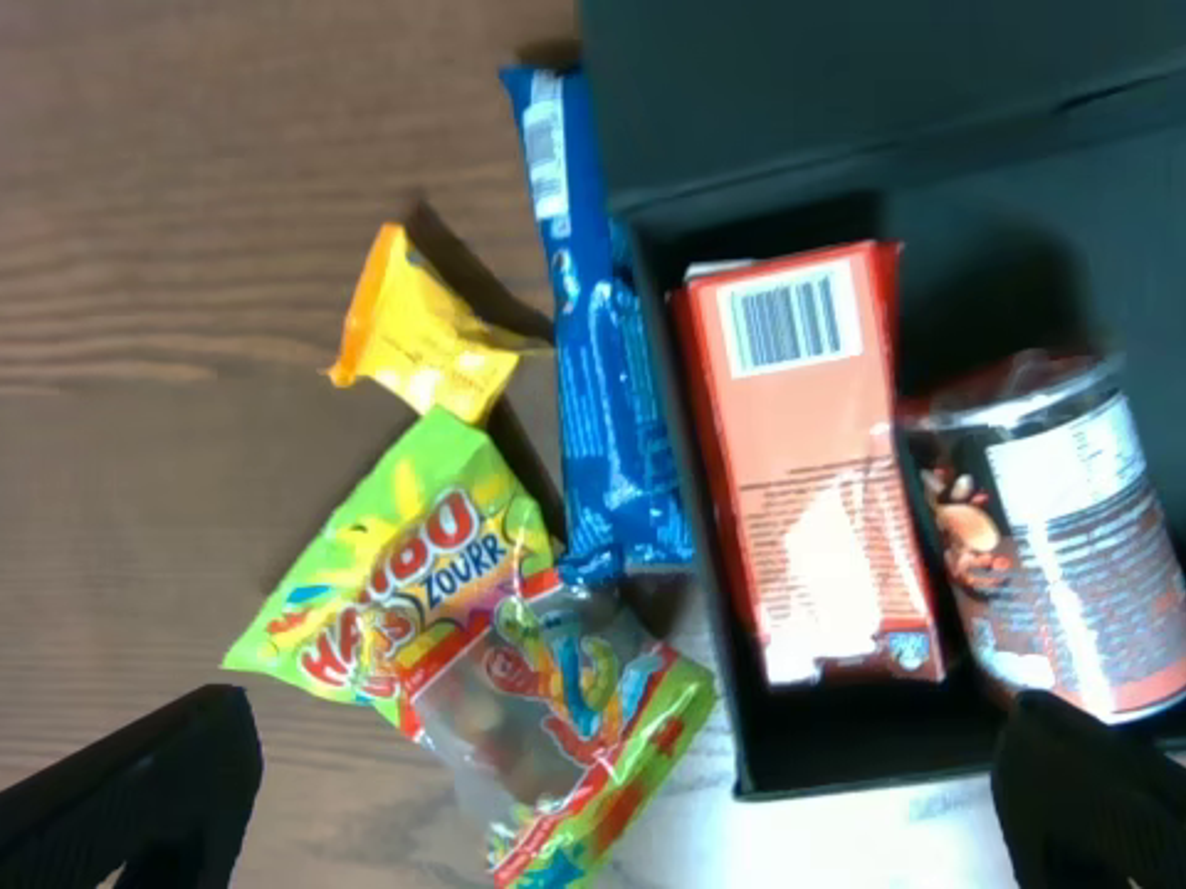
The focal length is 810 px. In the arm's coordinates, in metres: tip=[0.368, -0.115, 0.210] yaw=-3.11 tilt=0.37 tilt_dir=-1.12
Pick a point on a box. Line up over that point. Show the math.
Box: pixel (1132, 186)
Going straight down, the gripper lands at: (690, 504)
Offset right in the image ≈ 0.142 m
Offset up in the image ≈ 0.102 m
Image right, in the arm's axes = (cos(yaw), sin(yaw)) = (cos(-3.11), sin(-3.11)) = (-1.000, -0.032)
Image up, in the arm's axes = (-sin(yaw), cos(yaw)) = (0.032, -1.000)
Move = offset right × image right + offset up × image up = 0.142 × (-1.000, -0.032) + 0.102 × (0.032, -1.000) = (-0.139, -0.107) m
New position = tip + move = (0.368, -0.115) + (-0.139, -0.107) = (0.229, -0.222) m
Length of the move = √((-0.139)² + (-0.107)²) = 0.175 m
Lined up already (within 0.02 m)? 0.175 ≥ 0.02, so no
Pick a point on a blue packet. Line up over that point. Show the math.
Blue packet: pixel (621, 472)
Going straight down, the gripper lands at: (690, 504)
Offset right in the image ≈ -0.027 m
Offset up in the image ≈ 0.002 m
Image right, in the arm's axes = (cos(yaw), sin(yaw)) = (cos(-3.11), sin(-3.11)) = (-1.000, -0.032)
Image up, in the arm's axes = (-sin(yaw), cos(yaw)) = (0.032, -1.000)
Move = offset right × image right + offset up × image up = -0.027 × (-1.000, -0.032) + 0.002 × (0.032, -1.000) = (0.027, -0.001) m
New position = tip + move = (0.368, -0.115) + (0.027, -0.001) = (0.395, -0.116) m
Length of the move = √(0.027² + (-0.001)²) = 0.027 m
Lined up already (within 0.02 m)? 0.027 ≥ 0.02, so no
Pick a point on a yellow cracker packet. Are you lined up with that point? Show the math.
Yellow cracker packet: pixel (423, 346)
Going straight down, the gripper lands at: (690, 504)
Offset right in the image ≈ -0.099 m
Offset up in the image ≈ 0.044 m
Image right, in the arm's axes = (cos(yaw), sin(yaw)) = (cos(-3.11), sin(-3.11)) = (-1.000, -0.032)
Image up, in the arm's axes = (-sin(yaw), cos(yaw)) = (0.032, -1.000)
Move = offset right × image right + offset up × image up = -0.099 × (-1.000, -0.032) + 0.044 × (0.032, -1.000) = (0.100, -0.041) m
New position = tip + move = (0.368, -0.115) + (0.100, -0.041) = (0.468, -0.156) m
Length of the move = √(0.100² + (-0.041)²) = 0.108 m
Lined up (within 0.02 m)? 0.108 ≥ 0.02, so no
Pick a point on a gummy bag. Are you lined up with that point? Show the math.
Gummy bag: pixel (433, 542)
Going straight down, the gripper lands at: (690, 504)
Offset right in the image ≈ -0.099 m
Offset up in the image ≈ -0.029 m
Image right, in the arm's axes = (cos(yaw), sin(yaw)) = (cos(-3.11), sin(-3.11)) = (-1.000, -0.032)
Image up, in the arm's axes = (-sin(yaw), cos(yaw)) = (0.032, -1.000)
Move = offset right × image right + offset up × image up = -0.099 × (-1.000, -0.032) + (-0.029) × (0.032, -1.000) = (0.098, 0.032) m
New position = tip + move = (0.368, -0.115) + (0.098, 0.032) = (0.466, -0.083) m
Length of the move = √(0.098² + 0.032²) = 0.103 m
Lined up (within 0.02 m)? 0.103 ≥ 0.02, so no
